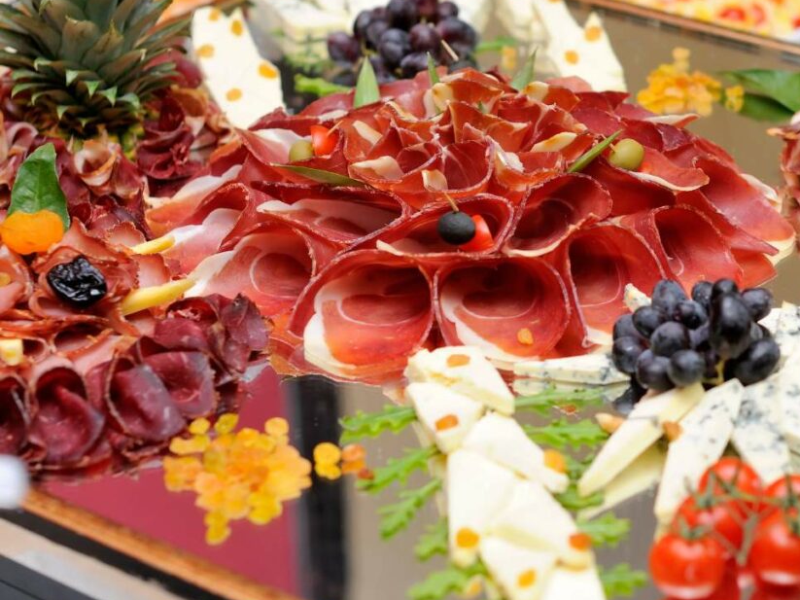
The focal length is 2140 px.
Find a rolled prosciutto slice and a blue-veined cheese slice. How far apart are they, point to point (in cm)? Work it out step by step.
Rolled prosciutto slice: pixel (502, 306), depth: about 106.4 cm
Blue-veined cheese slice: pixel (697, 446), depth: about 93.7 cm
Offset across the image: about 10.3 cm
Depth offset = 106.4 - 93.7 = 12.7 cm
Straight-line distance = sqrt(offset across the image^2 + depth offset^2) = sqrt(10.3^2 + 12.7^2) = 16.4 cm
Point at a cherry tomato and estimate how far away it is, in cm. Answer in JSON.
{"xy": [687, 566], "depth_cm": 87.0}
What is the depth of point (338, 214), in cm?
111.3
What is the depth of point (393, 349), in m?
1.037
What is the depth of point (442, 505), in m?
0.927
